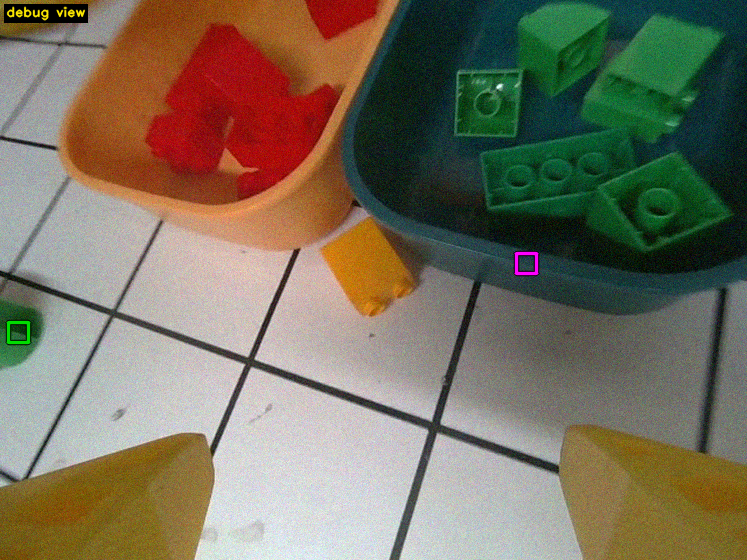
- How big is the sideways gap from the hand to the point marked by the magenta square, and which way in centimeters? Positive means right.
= +4.8
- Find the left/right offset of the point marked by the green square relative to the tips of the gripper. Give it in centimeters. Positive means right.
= -21.0
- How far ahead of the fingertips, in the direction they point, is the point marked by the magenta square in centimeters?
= 7.0
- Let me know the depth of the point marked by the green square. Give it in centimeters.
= 26.6
